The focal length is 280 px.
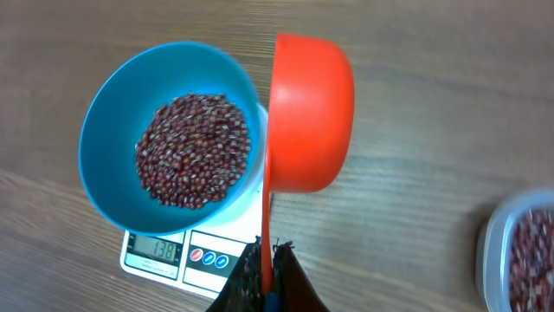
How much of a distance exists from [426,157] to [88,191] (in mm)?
313

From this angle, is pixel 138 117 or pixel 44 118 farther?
pixel 44 118

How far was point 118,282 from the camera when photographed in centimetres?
31.8

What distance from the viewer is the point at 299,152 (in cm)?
9.3

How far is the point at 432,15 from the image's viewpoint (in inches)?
12.41

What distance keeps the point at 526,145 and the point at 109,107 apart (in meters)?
0.400

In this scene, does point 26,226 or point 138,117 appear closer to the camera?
point 138,117

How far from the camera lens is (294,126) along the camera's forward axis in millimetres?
90

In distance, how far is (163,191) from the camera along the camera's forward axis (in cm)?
27.6

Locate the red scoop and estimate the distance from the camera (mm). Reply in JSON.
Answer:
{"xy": [312, 113], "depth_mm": 91}

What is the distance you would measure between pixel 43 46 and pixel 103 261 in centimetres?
34.8

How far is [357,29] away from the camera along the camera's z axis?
33.0 centimetres

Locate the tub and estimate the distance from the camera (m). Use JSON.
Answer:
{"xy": [519, 252], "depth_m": 0.209}

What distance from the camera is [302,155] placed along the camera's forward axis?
0.094 metres

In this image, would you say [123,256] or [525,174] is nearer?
[525,174]

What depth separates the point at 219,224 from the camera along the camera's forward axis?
11.23 inches

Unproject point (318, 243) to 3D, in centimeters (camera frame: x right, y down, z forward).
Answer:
(4.4, 9.0, 28.4)

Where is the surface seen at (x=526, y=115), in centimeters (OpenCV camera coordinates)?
(24.6, -3.8, 27.2)

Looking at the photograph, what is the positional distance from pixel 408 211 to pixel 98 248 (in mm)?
351
